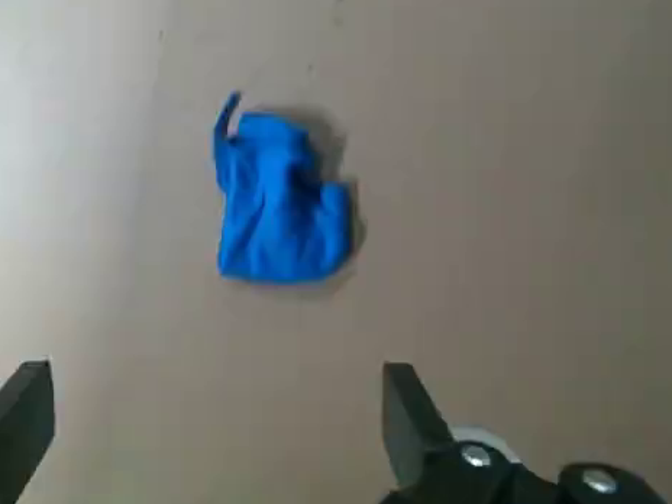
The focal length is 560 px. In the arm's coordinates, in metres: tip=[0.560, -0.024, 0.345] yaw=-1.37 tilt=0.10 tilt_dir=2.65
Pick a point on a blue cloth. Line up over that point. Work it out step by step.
Blue cloth: at (287, 220)
Spot straight below the gripper: (267, 166)
Gap right in the image ≈ 0.016 m
Gap up in the image ≈ -0.047 m
Image right, in the arm's axes = (cos(yaw), sin(yaw)) = (cos(-1.37), sin(-1.37)) = (0.199, -0.980)
Image up, in the arm's axes = (-sin(yaw), cos(yaw)) = (0.980, 0.199)
Move = gap right × image right + gap up × image up = 0.016 × (0.199, -0.980) + (-0.047) × (0.980, 0.199) = (-0.043, -0.025) m
Goal = tip + move = (0.560, -0.024) + (-0.043, -0.025) = (0.517, -0.049) m
Length of the move = √((-0.043)² + (-0.025)²) = 0.050 m
Lined up before moving (within 0.02 m)? 0.050 ≥ 0.02, so no
